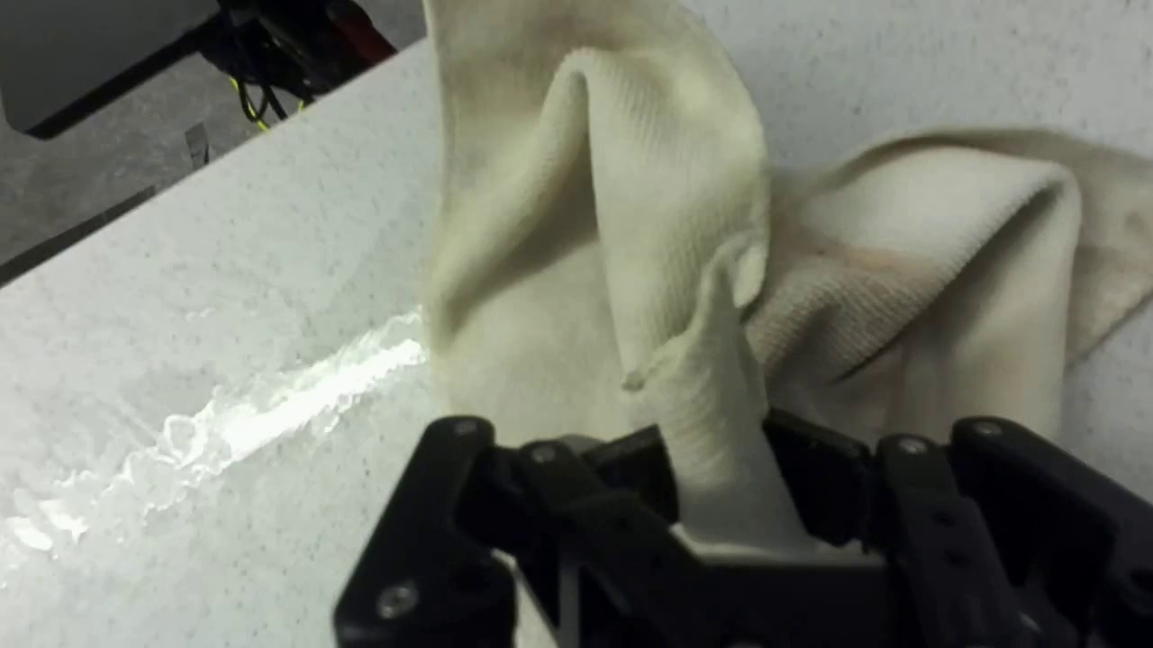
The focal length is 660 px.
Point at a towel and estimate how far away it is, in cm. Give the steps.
Location: (926, 331)
Endpoints: (439, 195), (1059, 403)
Apparent size = √((1059 - 439)² + (403 - 195)²) = 654 px
Actual size ≈ 19.4 cm
Distance from the camera = focal length · actual size / apparent size = 660 · 19.4 / 654 = 19.6 cm
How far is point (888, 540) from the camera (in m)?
0.10
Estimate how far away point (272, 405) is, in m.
0.26
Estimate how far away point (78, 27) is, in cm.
41.4
